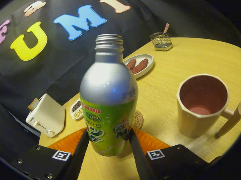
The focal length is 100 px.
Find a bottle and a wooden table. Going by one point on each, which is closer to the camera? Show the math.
Bottle: at (108, 98), depth: about 8.3 cm
Wooden table: at (185, 59), depth: about 29.5 cm
Comparison: 8.3 < 29.5
Closer: bottle
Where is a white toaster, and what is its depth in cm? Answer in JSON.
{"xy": [47, 114], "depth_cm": 32.8}
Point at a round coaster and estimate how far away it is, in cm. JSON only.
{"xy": [138, 119], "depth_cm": 22.6}
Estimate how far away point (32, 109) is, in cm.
33.6
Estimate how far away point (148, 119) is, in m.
0.218
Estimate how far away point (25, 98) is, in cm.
56.3
